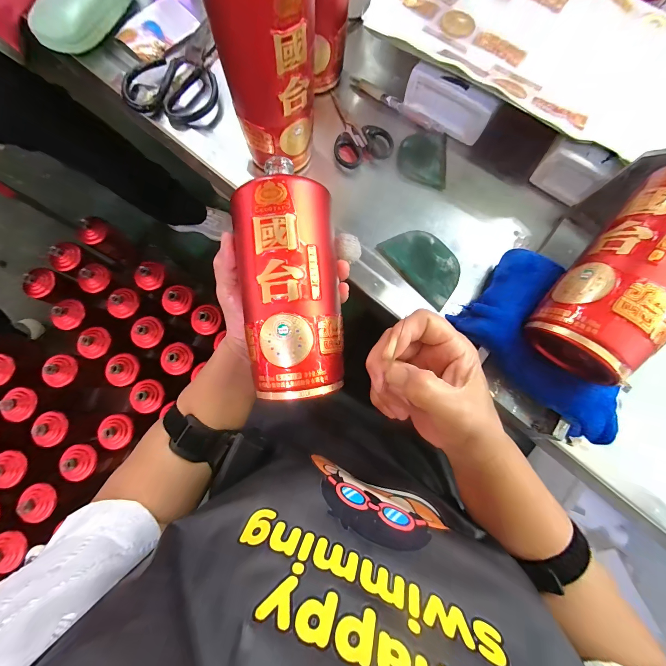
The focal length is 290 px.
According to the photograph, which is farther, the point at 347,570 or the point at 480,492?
the point at 480,492

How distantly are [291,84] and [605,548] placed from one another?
1269 mm

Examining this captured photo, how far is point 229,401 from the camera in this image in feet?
0.943

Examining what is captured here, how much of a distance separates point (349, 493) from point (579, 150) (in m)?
0.408

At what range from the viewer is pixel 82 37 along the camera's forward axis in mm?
354

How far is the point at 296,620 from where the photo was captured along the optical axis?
137mm

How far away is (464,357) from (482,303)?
0.114 m

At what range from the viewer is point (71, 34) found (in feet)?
1.135

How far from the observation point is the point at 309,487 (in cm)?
21.0

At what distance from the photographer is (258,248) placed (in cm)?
21.0

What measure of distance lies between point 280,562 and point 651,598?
1193 millimetres

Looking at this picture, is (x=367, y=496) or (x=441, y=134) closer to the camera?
(x=367, y=496)

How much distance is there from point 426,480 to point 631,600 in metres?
0.951

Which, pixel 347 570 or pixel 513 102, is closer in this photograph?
pixel 347 570

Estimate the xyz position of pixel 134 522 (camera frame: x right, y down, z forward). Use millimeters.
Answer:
(-167, 160, 243)

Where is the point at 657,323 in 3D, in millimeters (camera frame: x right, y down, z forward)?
(220, -7, 196)

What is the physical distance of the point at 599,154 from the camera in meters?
0.306

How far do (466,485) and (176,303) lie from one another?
0.738 metres

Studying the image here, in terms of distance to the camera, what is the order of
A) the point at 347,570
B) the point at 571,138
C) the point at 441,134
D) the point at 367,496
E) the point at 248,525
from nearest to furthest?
1. the point at 347,570
2. the point at 248,525
3. the point at 367,496
4. the point at 571,138
5. the point at 441,134

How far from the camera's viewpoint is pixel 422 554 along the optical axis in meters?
0.183

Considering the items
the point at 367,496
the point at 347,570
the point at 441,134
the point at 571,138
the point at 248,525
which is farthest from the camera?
the point at 441,134

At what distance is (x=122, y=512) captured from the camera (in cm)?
24.6

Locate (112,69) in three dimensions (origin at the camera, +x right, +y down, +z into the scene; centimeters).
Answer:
(-28.4, -34.0, 37.2)
